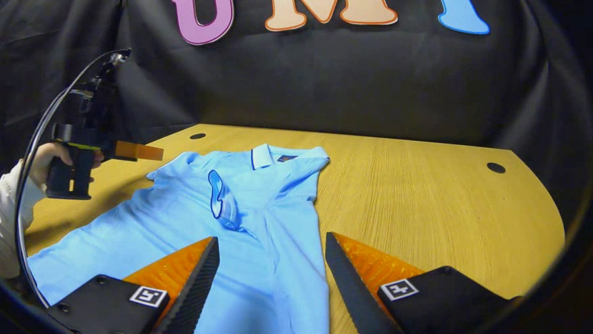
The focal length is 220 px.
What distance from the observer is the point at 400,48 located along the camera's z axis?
0.42 m

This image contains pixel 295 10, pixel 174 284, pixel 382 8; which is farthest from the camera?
pixel 295 10

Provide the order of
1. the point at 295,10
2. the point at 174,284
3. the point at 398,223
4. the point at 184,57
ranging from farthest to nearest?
the point at 184,57 > the point at 295,10 > the point at 398,223 > the point at 174,284

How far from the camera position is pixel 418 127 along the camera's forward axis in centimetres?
52.3

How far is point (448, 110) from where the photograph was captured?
0.47 meters

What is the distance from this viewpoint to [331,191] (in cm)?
34.8

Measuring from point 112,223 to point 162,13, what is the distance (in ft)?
2.64

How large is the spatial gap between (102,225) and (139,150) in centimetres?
17.3

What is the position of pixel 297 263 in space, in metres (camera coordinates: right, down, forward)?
(0.004, 0.117, 0.211)

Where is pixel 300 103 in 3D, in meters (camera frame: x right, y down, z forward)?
(0.015, -0.203, 0.589)

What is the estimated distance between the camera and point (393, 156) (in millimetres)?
451

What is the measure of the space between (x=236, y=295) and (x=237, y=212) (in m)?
0.13

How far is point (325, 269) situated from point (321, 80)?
50.5cm

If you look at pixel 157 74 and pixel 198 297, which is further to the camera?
pixel 157 74

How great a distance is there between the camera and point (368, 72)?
48.6 cm

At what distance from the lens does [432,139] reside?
20.79 inches

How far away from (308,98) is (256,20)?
0.30m

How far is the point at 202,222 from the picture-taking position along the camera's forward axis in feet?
0.90

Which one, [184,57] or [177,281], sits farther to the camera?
[184,57]

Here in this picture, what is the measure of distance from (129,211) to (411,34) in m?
0.75

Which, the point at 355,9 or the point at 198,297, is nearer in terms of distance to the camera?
the point at 198,297

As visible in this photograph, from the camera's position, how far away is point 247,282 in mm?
198

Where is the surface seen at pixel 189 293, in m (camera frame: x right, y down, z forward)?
(-0.046, 0.070, 0.076)
